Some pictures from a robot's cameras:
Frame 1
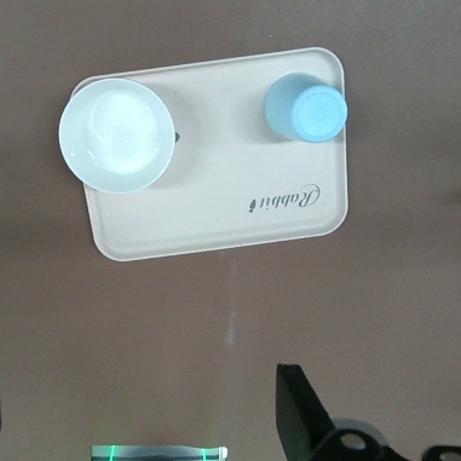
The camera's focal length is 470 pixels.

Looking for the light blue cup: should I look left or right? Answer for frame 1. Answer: right
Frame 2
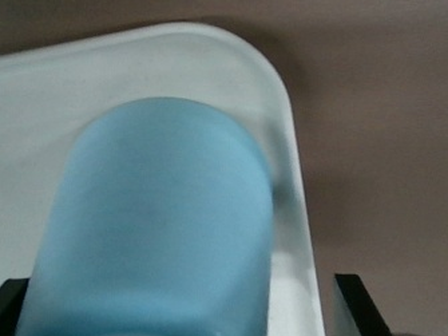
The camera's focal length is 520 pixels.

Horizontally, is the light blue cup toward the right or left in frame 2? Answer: left
